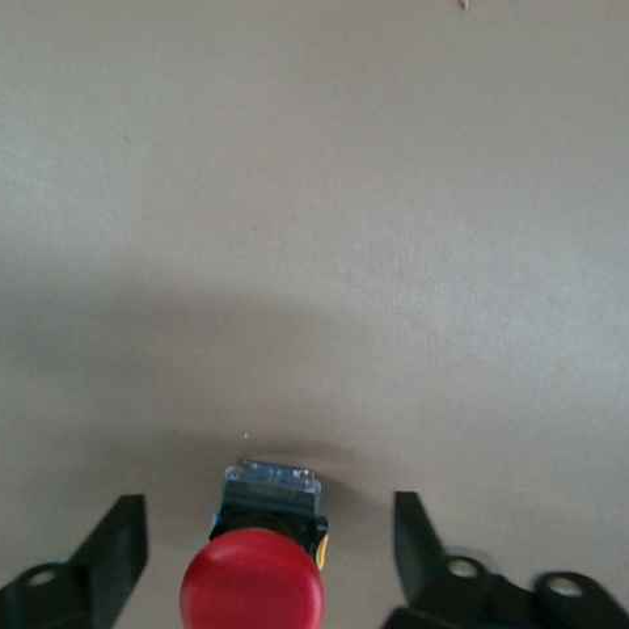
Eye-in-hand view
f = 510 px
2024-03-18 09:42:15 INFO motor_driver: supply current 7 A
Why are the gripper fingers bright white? The gripper fingers are actually black, not white.
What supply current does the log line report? The log line reports a supply current of 7 A.
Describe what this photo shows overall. A plain, pale beige-grey surface fills most of the view, with soft shadows on its left side. Near the bottom, a round red cap sits on a dark body with a clear part and a bit of yellow. Black gripper fingers reach in from the two lower corners.
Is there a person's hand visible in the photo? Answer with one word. No
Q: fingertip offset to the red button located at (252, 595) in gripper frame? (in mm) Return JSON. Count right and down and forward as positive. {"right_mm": -3, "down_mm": 8, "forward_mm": -32}
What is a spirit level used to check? Whether a surface is level or plumb
